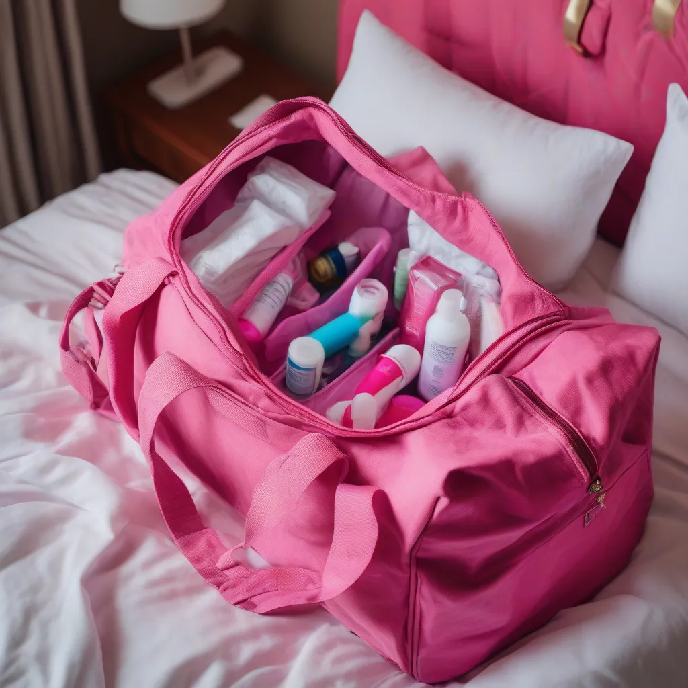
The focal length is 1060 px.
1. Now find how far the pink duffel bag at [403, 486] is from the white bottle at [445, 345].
175 millimeters
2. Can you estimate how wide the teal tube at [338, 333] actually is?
31 millimeters
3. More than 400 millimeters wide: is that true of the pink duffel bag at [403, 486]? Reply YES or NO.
YES
